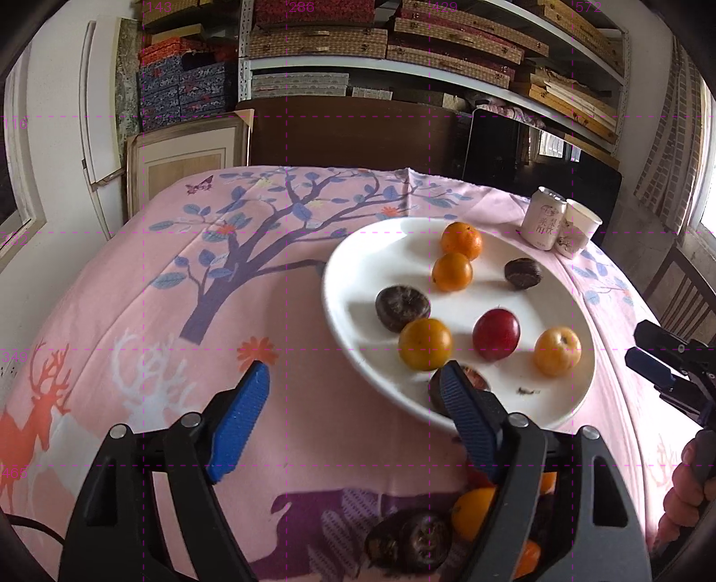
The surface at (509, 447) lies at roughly 6.0 centimeters from the camera.
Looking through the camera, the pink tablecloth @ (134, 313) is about 19.6 centimeters away.
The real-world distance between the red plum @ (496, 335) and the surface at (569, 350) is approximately 7.0 centimeters.
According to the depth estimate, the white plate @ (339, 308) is 19.5 centimeters from the camera.
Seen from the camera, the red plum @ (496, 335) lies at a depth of 17.9 centimeters.
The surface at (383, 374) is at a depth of 17.9 centimeters.
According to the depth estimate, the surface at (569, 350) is 16.5 centimeters from the camera.
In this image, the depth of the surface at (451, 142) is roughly 93.7 centimeters.
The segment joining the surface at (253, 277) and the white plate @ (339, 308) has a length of 10.7 centimeters.
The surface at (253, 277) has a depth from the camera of 25.2 centimeters.
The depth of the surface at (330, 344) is 20.3 centimeters.
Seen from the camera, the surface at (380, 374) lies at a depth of 17.9 centimeters.
